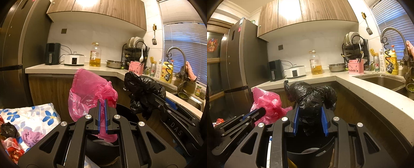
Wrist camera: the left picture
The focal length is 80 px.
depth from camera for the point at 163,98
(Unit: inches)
Around 4.4 in.
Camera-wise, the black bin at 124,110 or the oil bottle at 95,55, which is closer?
The black bin, by the look of it.
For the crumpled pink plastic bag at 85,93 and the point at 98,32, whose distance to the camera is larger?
It's the point at 98,32.
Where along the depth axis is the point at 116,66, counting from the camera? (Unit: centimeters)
Maybe 110.6 cm.
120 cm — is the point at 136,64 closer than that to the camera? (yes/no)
Yes
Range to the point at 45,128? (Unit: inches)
Roughly 8.4 in from the viewpoint.
